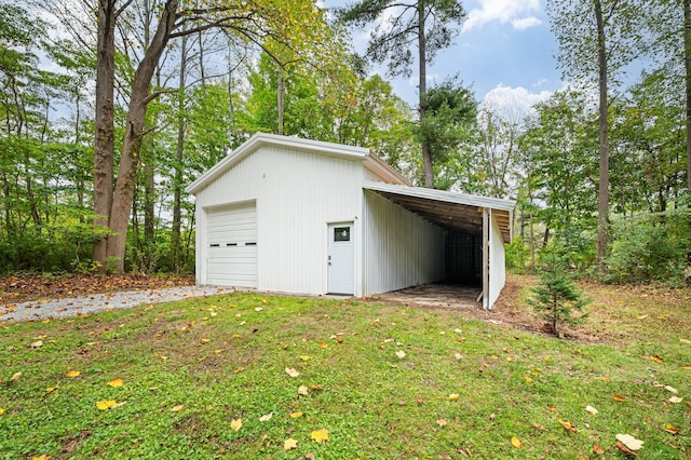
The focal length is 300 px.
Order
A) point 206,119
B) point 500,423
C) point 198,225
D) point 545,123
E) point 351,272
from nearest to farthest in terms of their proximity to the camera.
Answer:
point 500,423, point 351,272, point 198,225, point 206,119, point 545,123

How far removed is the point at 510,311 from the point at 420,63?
11.4m

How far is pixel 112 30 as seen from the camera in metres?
8.12

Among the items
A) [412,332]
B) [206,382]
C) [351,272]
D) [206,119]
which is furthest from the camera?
[206,119]

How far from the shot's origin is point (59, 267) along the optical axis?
911 centimetres

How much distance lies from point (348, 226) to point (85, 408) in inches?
218

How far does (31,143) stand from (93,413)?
35.1 feet

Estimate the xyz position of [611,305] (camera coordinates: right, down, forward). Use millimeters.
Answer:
(6141, 1731, 6809)

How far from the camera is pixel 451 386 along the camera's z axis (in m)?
2.76

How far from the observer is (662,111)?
11602 mm

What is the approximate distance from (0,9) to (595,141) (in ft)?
73.2

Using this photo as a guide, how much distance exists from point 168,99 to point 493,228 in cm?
1285

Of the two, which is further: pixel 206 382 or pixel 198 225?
pixel 198 225

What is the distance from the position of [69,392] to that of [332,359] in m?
2.32

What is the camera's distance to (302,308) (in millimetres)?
5551

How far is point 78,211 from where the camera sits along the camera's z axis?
26.8ft

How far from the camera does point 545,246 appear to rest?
16578mm

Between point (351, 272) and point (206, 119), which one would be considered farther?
point (206, 119)

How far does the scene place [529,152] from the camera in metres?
16.5

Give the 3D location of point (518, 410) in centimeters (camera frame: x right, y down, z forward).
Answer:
(141, 147, 240)

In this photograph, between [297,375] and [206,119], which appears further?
[206,119]

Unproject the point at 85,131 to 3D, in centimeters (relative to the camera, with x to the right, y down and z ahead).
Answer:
(-982, -374, 1116)

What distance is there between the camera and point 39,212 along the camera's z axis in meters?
9.98
